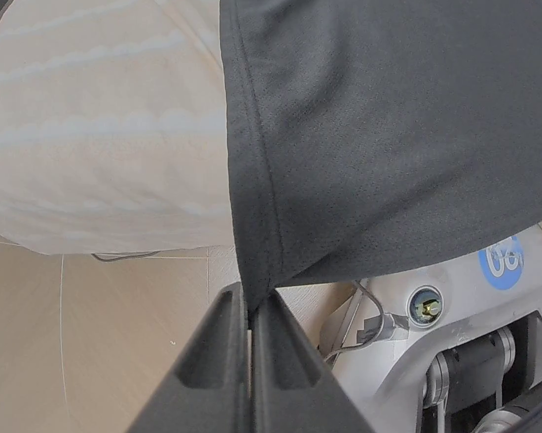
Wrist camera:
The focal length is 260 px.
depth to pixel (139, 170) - 16.6 centimeters
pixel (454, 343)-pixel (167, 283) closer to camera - pixel (454, 343)
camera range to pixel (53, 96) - 15.8 centimeters
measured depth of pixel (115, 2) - 17.9 centimeters
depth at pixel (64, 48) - 16.8 centimeters
